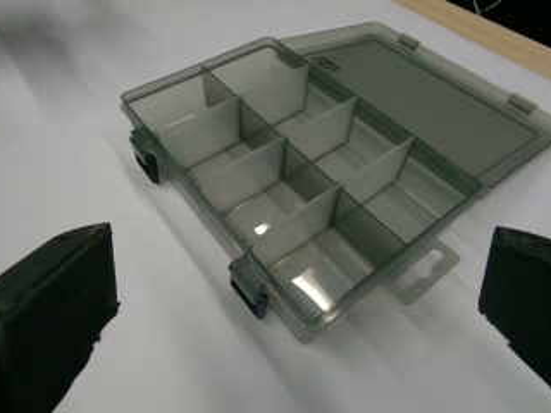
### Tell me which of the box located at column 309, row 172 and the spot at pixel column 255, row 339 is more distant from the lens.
The box located at column 309, row 172

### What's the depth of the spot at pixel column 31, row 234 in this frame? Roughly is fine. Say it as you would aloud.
Twenty-three centimetres

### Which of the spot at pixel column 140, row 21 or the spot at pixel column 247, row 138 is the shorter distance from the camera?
The spot at pixel column 247, row 138

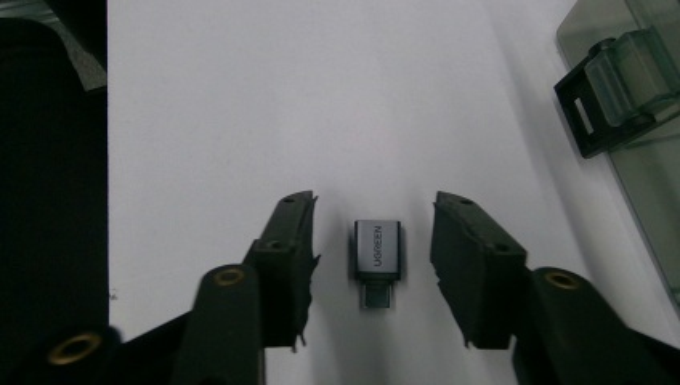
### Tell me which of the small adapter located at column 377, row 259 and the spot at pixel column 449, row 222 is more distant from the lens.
The small adapter located at column 377, row 259

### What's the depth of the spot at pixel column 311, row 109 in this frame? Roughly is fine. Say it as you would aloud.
Thirteen centimetres

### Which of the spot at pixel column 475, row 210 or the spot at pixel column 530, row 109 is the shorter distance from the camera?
The spot at pixel column 475, row 210

